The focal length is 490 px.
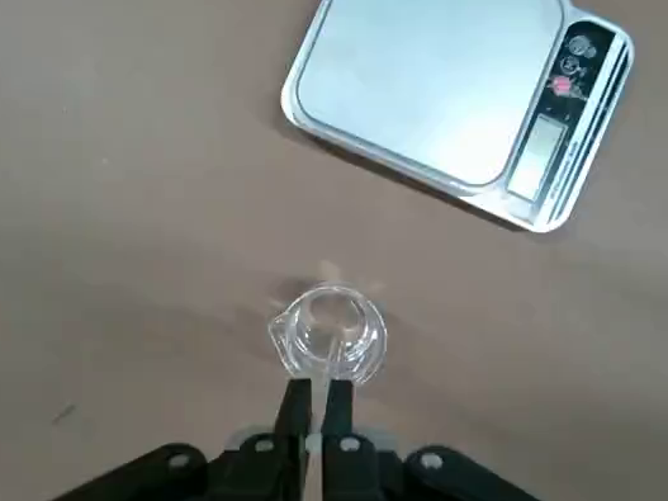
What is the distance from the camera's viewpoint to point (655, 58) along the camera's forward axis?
1.103ft

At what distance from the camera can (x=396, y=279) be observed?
0.338 m

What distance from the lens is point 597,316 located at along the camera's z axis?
1.114 ft

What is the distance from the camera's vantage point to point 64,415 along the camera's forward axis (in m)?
0.339

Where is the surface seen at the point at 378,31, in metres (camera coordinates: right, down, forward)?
(0.028, -0.135, 0.301)

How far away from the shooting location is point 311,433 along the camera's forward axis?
155mm

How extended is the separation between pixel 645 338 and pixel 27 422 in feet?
1.422

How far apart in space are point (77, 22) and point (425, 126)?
245mm

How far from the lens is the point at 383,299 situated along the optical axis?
0.339 m

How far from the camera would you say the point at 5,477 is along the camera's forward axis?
33.9 cm

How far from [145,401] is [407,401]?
18.0 centimetres

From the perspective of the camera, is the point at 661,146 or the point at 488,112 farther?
the point at 661,146

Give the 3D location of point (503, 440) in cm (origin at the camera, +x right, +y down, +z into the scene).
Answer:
(11.9, 13.3, 34.1)

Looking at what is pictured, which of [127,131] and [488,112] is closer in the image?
[488,112]

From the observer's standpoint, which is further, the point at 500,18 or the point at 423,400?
the point at 423,400

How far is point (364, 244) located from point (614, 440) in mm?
226

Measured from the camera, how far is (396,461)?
0.113m

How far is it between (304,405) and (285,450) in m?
0.022

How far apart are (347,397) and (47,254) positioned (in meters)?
0.286

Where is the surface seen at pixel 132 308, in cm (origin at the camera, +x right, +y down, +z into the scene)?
(-13.7, 4.0, 33.8)

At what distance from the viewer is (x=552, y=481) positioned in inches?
13.44
